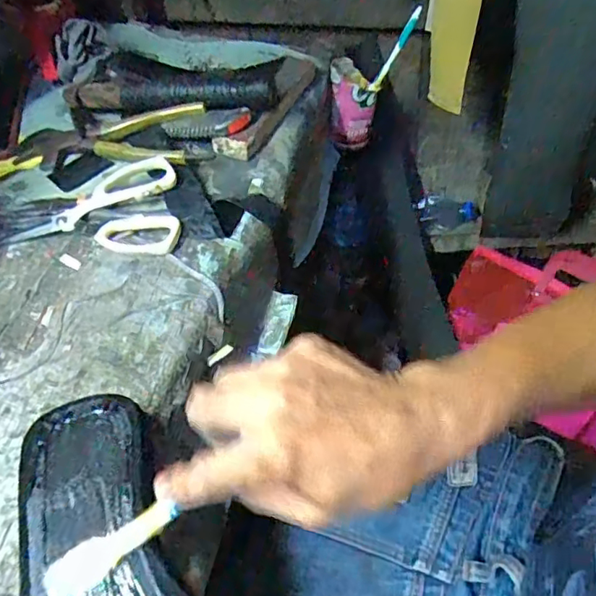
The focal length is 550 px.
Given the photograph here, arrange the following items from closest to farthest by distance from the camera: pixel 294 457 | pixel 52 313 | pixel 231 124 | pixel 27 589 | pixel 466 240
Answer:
pixel 294 457 → pixel 27 589 → pixel 52 313 → pixel 231 124 → pixel 466 240

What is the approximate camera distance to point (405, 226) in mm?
999

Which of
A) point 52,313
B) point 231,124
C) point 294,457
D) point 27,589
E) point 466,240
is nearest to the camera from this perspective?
point 294,457

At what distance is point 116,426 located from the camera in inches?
14.53

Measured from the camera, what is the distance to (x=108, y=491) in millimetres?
342

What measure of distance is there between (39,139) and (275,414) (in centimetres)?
44.3

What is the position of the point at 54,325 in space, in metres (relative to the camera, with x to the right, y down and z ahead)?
(-0.197, 0.022, 0.462)

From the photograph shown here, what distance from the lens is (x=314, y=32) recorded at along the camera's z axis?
787 mm

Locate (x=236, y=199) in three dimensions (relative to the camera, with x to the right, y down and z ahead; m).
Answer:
(-0.059, -0.094, 0.526)

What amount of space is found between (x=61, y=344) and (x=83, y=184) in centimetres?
18.9

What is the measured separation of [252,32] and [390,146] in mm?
289

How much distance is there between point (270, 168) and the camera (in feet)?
1.864

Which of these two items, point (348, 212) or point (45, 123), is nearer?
point (45, 123)

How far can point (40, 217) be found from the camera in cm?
52.1

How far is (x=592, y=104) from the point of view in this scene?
2.153ft

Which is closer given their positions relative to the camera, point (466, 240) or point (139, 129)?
point (139, 129)

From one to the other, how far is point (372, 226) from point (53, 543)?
31.38 inches

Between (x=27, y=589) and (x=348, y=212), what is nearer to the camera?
(x=27, y=589)

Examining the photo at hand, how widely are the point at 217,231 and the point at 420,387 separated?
0.273 metres

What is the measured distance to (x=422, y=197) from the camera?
985mm

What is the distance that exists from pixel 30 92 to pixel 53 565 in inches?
20.34

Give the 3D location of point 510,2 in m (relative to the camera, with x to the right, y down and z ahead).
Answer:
(0.258, -0.360, 0.639)

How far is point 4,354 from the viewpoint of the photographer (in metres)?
0.445
